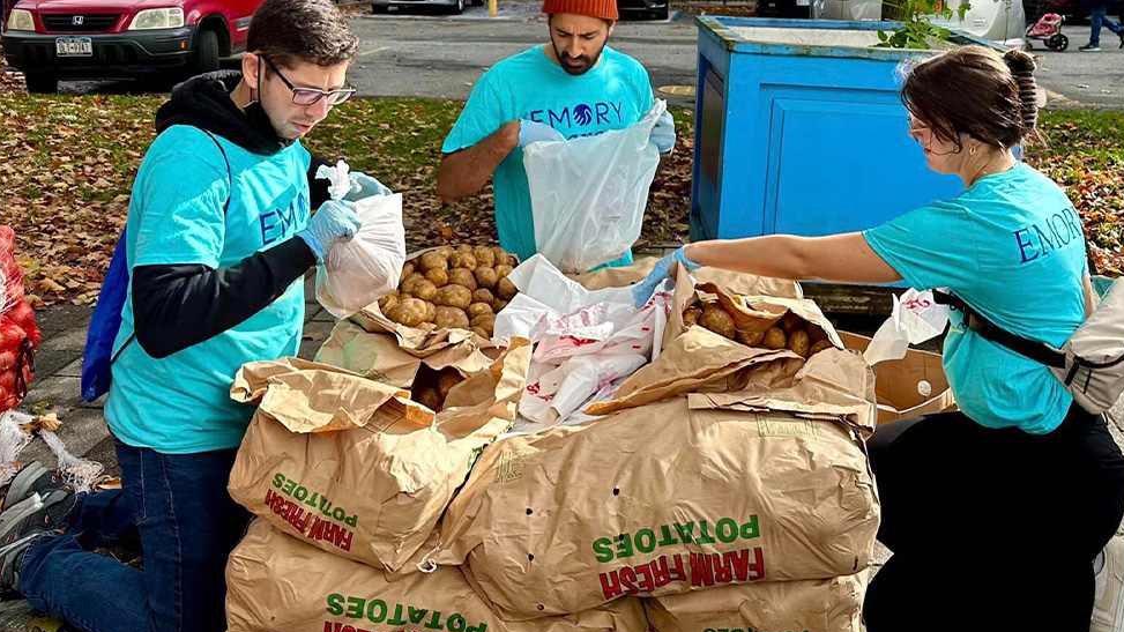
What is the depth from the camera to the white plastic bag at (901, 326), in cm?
353.9
